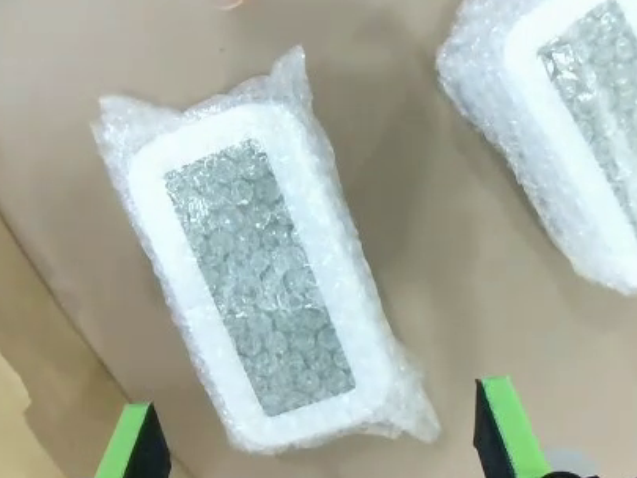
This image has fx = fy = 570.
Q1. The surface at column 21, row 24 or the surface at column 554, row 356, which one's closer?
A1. The surface at column 21, row 24

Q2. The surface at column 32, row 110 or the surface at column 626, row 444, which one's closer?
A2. The surface at column 32, row 110

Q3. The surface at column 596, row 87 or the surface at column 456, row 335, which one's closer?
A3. The surface at column 596, row 87

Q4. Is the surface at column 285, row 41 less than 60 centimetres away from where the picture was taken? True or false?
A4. True

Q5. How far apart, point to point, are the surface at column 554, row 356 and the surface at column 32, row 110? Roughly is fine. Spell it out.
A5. Thirty centimetres

